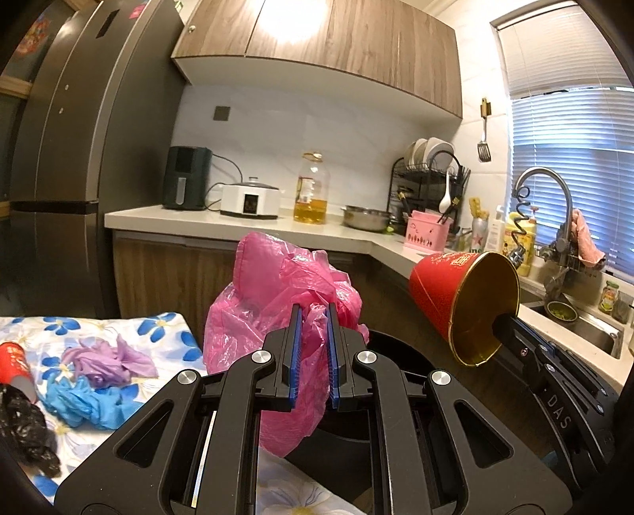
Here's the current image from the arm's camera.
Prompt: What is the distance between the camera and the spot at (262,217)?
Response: Maybe 100.6 cm.

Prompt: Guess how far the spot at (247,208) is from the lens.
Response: 95.4 cm or so.

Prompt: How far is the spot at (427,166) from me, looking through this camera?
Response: Somewhere near 102.2 cm.

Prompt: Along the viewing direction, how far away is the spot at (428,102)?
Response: 96.5 cm, roughly.

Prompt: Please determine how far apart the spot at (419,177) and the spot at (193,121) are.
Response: ~131.9 cm

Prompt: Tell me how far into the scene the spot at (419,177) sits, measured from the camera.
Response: It's roughly 122.4 cm from the lens.

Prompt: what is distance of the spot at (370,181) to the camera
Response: I'd say 136.9 cm.

